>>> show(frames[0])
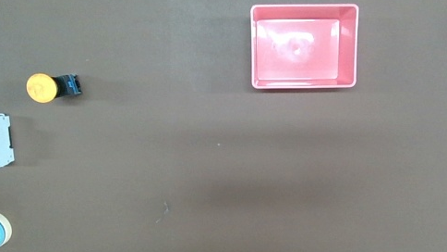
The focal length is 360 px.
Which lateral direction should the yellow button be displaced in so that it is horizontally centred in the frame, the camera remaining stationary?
right
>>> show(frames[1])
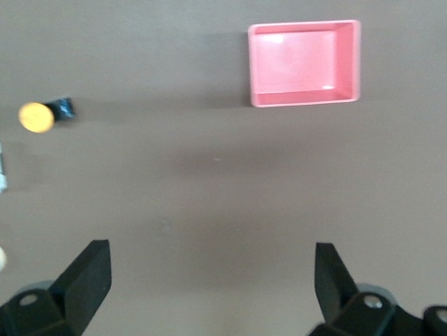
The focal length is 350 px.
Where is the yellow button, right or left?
left
